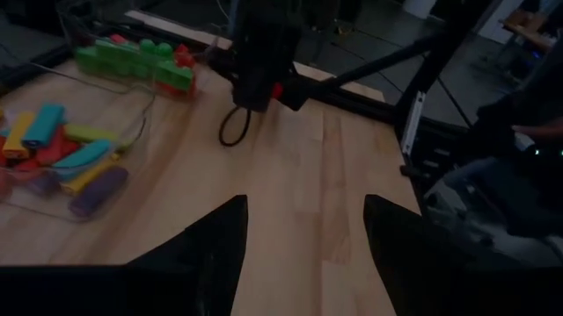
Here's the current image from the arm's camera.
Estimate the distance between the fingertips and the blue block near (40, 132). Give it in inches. The fingertips are 15.8 inches from the blue block near (40, 132).
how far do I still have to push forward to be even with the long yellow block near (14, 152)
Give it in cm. Close to 22.6 centimetres.
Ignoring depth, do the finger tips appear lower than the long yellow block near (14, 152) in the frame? Yes.
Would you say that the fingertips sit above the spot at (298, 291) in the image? Yes.
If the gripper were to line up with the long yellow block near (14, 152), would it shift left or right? My answer: left.
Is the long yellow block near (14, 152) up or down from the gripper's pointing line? In the gripper's frame, pointing straight at the long yellow block near (14, 152) requires the gripper to move down.
